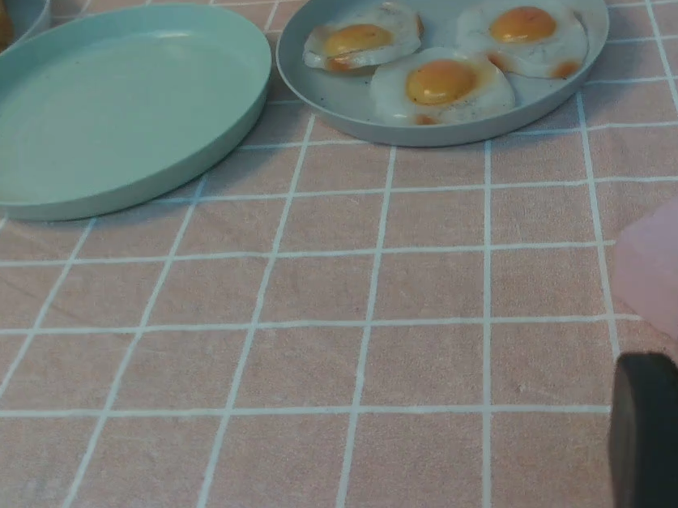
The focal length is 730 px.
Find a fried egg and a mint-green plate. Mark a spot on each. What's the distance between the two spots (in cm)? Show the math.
Fried egg: at (525, 31), depth ≈ 42.7 cm
Mint-green plate: at (104, 113), depth ≈ 42.6 cm
Gap across the image ≈ 24.8 cm
Depth gap = 42.7 − 42.6 = 0.1 cm
Total distance = √(gap across the image² + depth gap²) = √(24.8² + 0.1²) = 24.8 cm
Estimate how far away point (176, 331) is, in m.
0.31
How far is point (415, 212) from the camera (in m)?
0.34
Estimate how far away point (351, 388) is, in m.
0.28
